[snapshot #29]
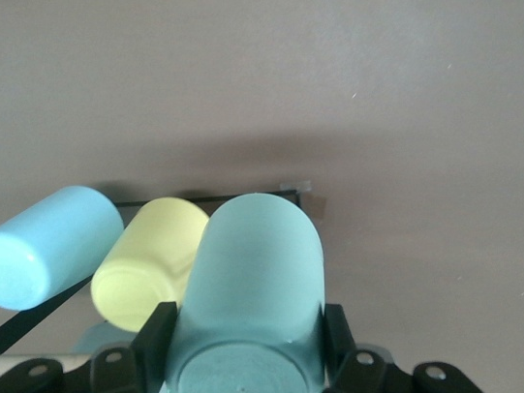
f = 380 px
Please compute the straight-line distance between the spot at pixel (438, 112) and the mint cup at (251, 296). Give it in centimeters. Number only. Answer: 29.1
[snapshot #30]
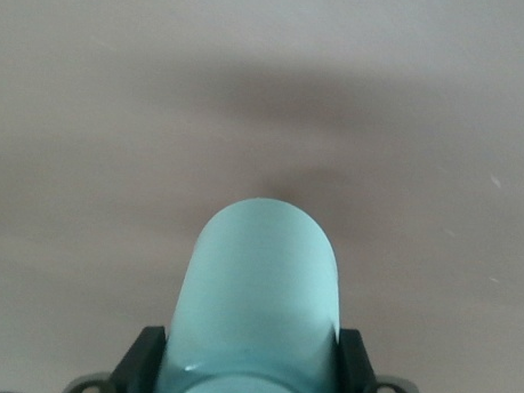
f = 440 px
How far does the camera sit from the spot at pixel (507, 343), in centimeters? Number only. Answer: 34.8
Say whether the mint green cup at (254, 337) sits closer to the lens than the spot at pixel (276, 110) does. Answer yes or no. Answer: yes
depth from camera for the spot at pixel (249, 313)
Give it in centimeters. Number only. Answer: 12.9
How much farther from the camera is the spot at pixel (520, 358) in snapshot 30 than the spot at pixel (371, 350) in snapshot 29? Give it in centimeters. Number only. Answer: 23.4
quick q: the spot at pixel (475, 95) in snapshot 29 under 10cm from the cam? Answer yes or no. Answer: no
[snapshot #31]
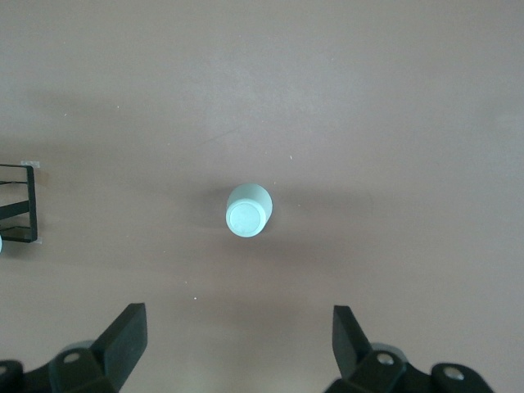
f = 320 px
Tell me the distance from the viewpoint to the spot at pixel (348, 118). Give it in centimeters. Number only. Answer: 49.3
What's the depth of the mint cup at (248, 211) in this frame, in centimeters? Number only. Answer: 43.8
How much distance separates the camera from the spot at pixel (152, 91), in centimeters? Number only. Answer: 49.3
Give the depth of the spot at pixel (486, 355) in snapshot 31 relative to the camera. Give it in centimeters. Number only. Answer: 56.3
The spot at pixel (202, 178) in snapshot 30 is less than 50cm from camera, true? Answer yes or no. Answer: yes
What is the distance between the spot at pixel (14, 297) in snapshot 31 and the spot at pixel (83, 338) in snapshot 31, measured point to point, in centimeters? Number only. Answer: 14.3
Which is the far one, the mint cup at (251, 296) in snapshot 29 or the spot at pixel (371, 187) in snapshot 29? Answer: spot at pixel (371, 187) in snapshot 29
